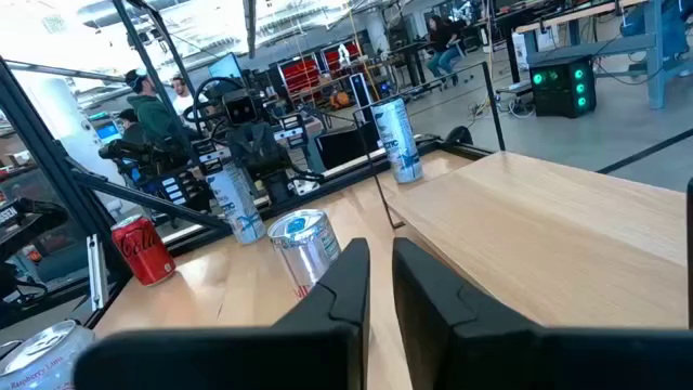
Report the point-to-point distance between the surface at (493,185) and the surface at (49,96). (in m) ~4.51 m
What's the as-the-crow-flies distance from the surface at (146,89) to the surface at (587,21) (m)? ~4.08 m
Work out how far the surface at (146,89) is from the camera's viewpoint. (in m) ~2.94 m
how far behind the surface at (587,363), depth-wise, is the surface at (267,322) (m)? ~0.38 m
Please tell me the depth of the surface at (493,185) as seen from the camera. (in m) ~0.44 m
